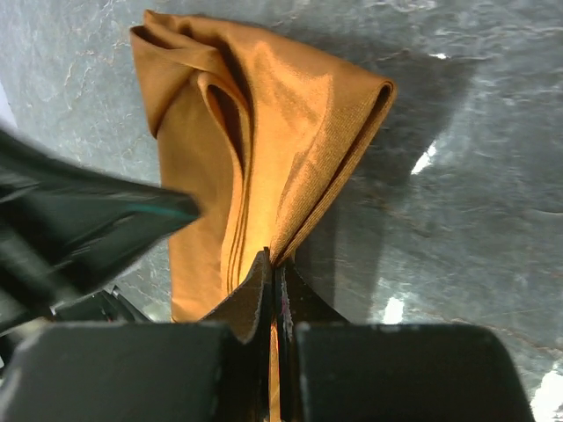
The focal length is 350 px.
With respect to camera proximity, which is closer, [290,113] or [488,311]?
[488,311]

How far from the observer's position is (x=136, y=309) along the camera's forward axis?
1.466 ft

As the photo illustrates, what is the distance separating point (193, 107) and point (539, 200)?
17.2 centimetres

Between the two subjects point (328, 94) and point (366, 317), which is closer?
point (328, 94)

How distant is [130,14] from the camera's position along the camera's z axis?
0.220m

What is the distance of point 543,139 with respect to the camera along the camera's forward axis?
0.097m

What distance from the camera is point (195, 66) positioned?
16.7cm

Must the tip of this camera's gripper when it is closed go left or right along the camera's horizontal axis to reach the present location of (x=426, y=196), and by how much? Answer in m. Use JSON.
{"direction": "right", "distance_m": 0.056}

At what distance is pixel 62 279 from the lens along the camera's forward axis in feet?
0.589

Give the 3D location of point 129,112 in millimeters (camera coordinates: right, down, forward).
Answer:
(-117, -77, 268)

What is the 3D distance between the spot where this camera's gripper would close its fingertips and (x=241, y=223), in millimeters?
57

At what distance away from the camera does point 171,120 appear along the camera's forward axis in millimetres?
214

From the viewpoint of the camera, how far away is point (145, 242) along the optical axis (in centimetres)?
19.3

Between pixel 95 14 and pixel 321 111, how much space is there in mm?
224

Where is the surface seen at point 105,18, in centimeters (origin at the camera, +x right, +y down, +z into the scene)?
(-12.5, -13.9, 24.4)

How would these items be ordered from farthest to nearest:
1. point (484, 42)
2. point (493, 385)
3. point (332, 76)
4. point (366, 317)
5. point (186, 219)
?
point (186, 219)
point (366, 317)
point (332, 76)
point (484, 42)
point (493, 385)

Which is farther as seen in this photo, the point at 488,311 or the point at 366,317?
the point at 366,317

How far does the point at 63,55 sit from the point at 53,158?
206mm

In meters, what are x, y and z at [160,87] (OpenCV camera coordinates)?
(-0.069, -0.072, 0.198)

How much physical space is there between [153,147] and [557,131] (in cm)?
24.1

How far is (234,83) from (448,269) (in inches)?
4.95

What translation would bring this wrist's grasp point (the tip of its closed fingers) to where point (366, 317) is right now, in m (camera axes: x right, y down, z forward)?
(0.045, 0.032, 0.020)

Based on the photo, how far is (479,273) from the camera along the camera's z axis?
123 millimetres

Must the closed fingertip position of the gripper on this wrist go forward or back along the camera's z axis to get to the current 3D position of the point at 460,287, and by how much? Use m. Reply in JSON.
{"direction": "back", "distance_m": 0.019}

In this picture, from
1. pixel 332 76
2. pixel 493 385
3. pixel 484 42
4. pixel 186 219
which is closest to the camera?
pixel 493 385

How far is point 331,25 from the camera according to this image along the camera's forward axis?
0.129 meters
